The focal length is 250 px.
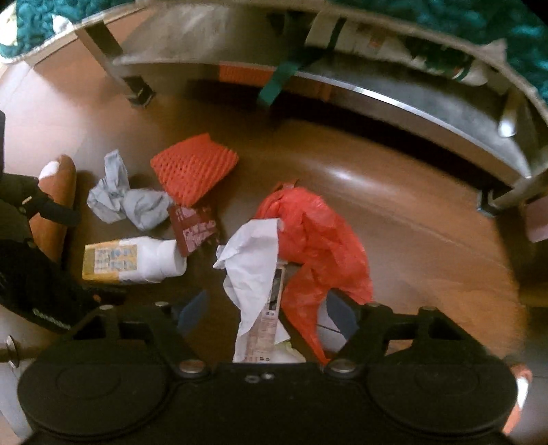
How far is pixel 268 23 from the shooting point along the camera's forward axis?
0.701 ft

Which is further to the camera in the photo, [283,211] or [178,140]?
[178,140]

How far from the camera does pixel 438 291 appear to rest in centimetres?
24.1

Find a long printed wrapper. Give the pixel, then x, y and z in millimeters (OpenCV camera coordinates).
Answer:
(271, 318), at (2, 83, 239)

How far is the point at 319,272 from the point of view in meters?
0.238

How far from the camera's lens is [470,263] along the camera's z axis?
9.52 inches

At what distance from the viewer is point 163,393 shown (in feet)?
0.143

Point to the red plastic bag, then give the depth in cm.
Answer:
(319, 240), 22.3 cm

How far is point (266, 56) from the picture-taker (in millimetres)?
202

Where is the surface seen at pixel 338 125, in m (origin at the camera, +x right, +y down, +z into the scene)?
(0.088, -0.137, 0.295)

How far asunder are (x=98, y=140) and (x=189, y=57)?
9.35 inches

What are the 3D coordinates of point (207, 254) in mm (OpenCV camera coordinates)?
(-68, 23, 274)

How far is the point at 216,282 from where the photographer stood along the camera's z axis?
0.267 metres

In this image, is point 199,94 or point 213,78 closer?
point 213,78

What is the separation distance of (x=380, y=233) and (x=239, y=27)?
0.284m

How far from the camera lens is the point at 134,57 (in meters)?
0.230

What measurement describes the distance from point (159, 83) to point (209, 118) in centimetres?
14.5

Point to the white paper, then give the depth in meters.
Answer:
(253, 260), 0.211 meters

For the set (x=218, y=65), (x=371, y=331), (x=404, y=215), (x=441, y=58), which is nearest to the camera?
(x=371, y=331)

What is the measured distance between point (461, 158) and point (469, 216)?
85mm
